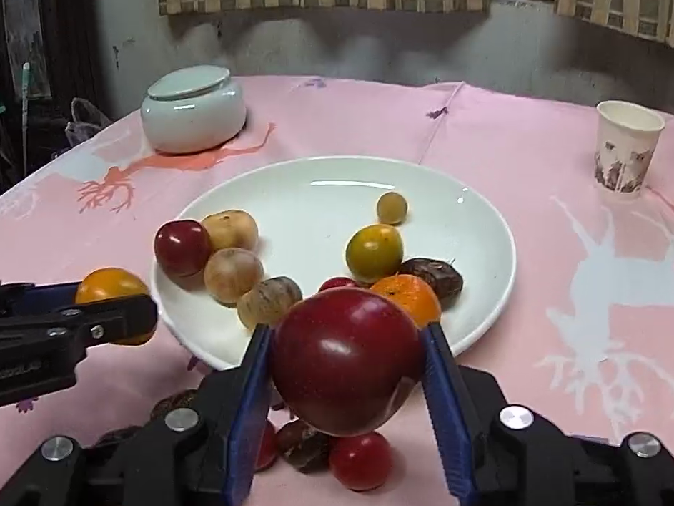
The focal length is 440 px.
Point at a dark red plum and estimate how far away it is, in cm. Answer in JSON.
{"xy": [347, 362], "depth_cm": 10.0}
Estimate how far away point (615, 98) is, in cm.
91.9
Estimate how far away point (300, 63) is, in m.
1.160
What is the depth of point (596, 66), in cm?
89.8
